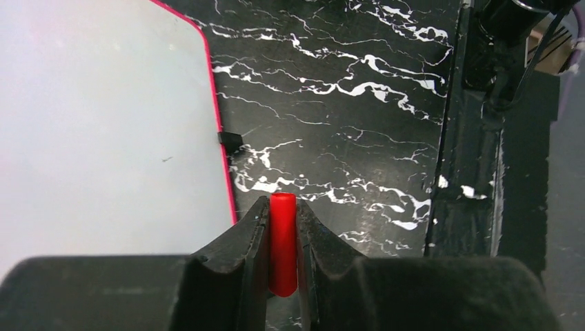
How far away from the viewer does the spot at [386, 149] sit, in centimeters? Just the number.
34.4

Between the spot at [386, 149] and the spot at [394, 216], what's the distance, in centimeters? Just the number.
7.8

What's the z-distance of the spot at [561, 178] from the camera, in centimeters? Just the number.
33.3

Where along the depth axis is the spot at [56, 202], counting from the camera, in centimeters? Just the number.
17.4

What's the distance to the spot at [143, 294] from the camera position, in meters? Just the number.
0.031

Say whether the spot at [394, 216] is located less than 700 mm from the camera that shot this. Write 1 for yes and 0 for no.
1

